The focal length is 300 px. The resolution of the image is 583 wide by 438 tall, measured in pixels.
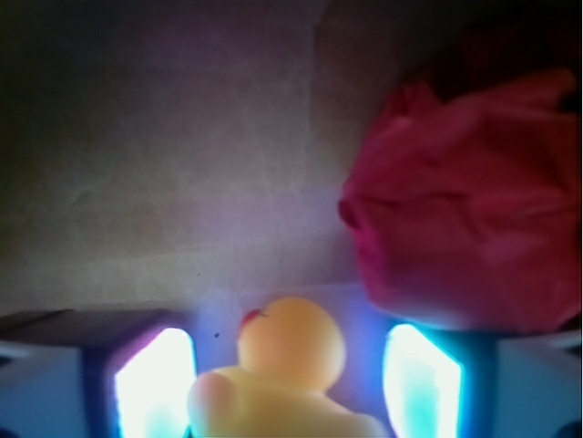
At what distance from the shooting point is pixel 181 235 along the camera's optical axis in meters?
0.07

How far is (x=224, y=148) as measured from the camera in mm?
60

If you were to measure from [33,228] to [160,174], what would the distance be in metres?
0.03

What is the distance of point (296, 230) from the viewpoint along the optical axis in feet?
0.22

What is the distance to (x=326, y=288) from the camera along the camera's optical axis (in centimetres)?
6.7

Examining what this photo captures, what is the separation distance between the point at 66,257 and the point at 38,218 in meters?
0.01

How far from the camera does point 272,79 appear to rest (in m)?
0.06

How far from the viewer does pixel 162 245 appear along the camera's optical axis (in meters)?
0.07

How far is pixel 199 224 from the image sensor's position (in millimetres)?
65

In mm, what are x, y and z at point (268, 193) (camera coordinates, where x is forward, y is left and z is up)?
(64, 2, 6)

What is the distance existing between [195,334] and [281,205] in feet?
0.11

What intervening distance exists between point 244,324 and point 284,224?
0.94 inches

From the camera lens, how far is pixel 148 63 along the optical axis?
0.05 m

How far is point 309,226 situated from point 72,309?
2.20 inches

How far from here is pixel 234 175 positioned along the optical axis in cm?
6.2

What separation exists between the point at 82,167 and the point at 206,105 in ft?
0.10

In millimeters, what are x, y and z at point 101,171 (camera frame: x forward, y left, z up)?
(61, 36, 11)

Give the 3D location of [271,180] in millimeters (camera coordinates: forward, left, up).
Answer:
(63, 1, 9)
